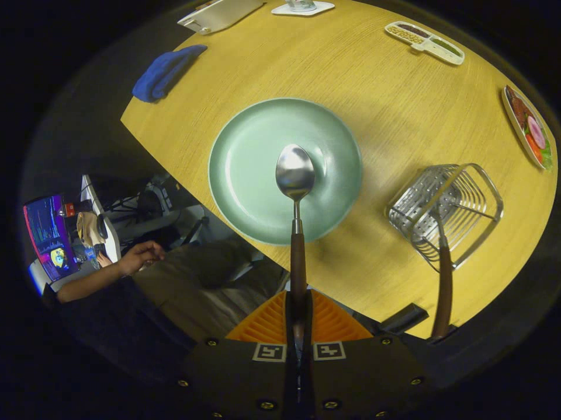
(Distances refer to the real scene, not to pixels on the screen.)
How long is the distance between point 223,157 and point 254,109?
86mm

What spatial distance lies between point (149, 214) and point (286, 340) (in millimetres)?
1366

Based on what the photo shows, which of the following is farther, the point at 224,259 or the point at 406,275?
the point at 224,259

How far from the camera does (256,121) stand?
0.23 metres

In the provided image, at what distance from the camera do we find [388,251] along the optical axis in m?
0.21

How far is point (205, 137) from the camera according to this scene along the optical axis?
0.28 m

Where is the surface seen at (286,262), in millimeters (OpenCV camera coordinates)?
(8, 85, 263)

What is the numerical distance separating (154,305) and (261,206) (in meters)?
0.26

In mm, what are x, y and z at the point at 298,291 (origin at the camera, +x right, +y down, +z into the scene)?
(12, 68, 128)

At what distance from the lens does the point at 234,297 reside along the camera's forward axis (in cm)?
36.8

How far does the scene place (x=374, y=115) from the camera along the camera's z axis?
18.7cm

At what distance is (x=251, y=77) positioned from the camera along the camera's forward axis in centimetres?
23.1

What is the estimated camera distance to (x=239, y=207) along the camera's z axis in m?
0.26

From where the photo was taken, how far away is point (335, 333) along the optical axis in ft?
0.25

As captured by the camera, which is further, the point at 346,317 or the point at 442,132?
the point at 442,132

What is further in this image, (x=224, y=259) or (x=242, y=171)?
(x=224, y=259)

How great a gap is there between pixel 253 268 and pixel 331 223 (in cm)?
43.7
